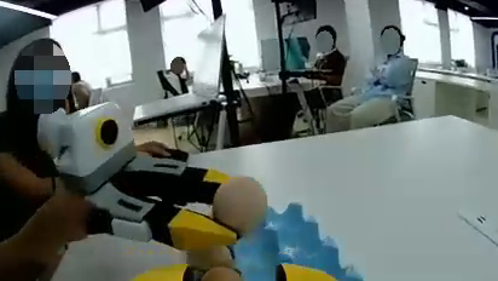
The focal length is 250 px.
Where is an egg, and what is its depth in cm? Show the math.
Pixel: (242, 198)
Edges: (217, 190), (265, 216)
Apparent span = √((265 − 217)² + (216 − 190)²) = 55 px
Real span ≈ 4.1 cm
Depth = focal length × real span / apparent span = 250 × 4.1 / 55 = 18.6 cm
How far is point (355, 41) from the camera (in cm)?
371.6
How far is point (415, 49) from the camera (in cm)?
408.4
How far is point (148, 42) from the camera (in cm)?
410.4
